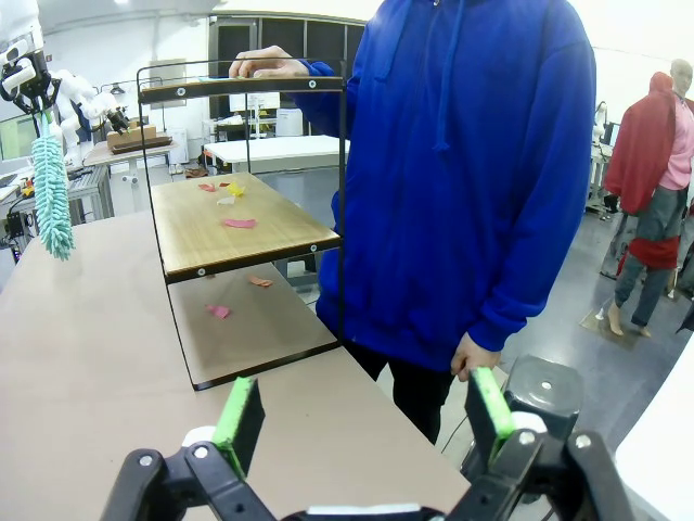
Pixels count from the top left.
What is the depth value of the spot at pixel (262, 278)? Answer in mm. About 701 millimetres.
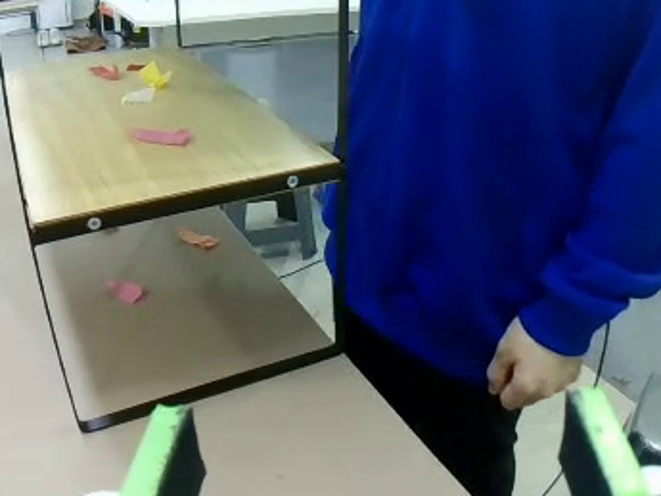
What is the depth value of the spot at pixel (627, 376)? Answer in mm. About 1744 millimetres.
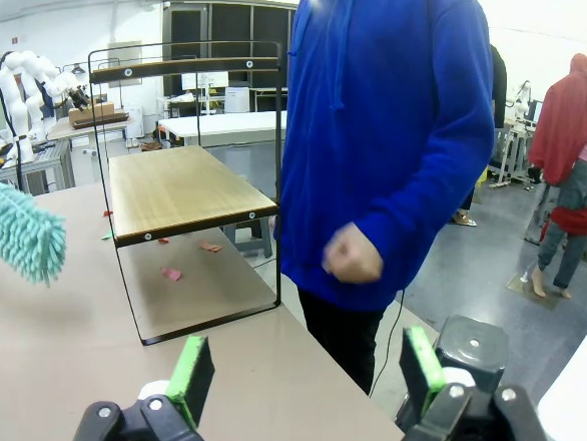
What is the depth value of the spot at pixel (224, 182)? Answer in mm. About 530 millimetres.
